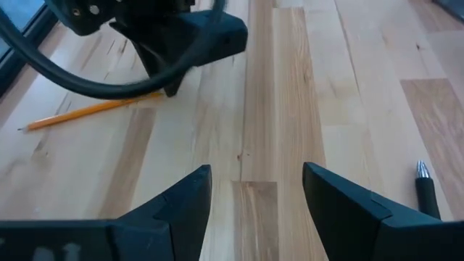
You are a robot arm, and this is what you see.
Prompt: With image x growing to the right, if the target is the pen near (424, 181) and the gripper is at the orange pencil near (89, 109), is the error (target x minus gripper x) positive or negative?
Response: Positive.

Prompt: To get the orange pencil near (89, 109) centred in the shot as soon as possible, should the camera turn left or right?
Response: Left.

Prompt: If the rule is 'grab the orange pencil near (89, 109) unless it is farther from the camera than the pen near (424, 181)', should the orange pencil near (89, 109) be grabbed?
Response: No.

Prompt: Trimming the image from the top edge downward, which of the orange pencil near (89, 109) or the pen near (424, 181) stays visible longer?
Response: The pen.

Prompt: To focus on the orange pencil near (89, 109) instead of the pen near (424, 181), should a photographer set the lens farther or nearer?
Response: Farther.

